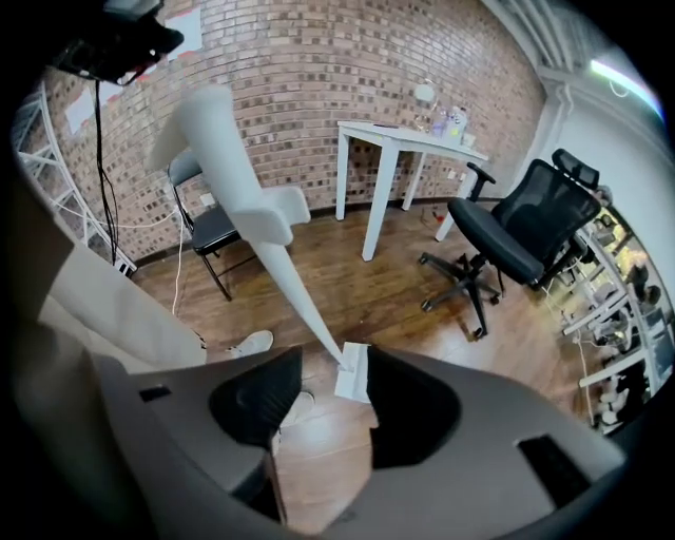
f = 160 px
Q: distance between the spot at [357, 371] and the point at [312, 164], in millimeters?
about 1304 millimeters
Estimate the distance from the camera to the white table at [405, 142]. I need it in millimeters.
about 511 millimeters
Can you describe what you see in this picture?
A wide-angle view of a room with a brick wall and wooden floor shows a white table, a black office chair, a black folding chair, a person's leg and shoe at the left, and a long white object in front of the gripper.
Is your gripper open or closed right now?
Partly open
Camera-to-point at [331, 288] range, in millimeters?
about 926 millimeters
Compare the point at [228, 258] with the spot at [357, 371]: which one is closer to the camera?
the spot at [357, 371]
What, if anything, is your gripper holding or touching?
Possibly a white object between its fingers; a firm grip isn't clear
